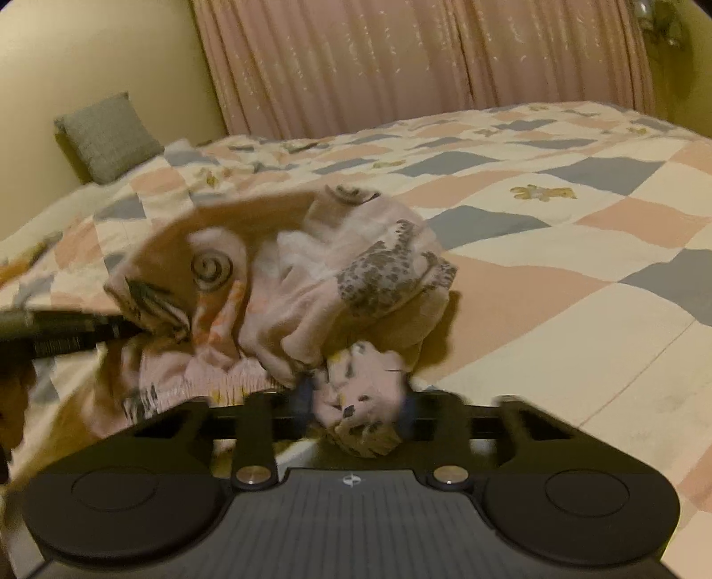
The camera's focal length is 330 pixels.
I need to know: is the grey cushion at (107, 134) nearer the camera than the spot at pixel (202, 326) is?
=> no
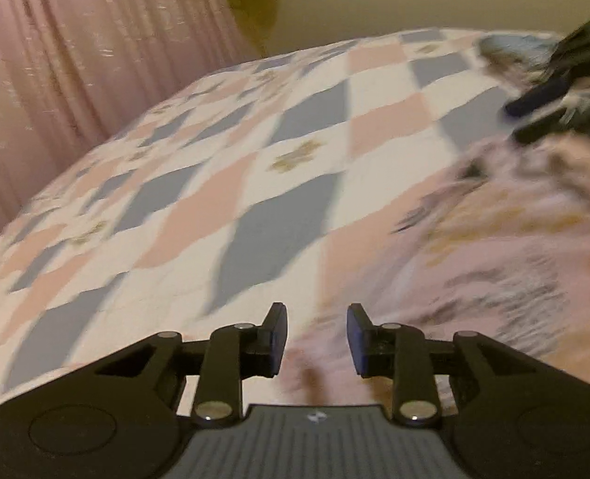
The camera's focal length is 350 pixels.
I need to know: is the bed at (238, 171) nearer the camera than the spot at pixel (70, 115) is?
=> yes
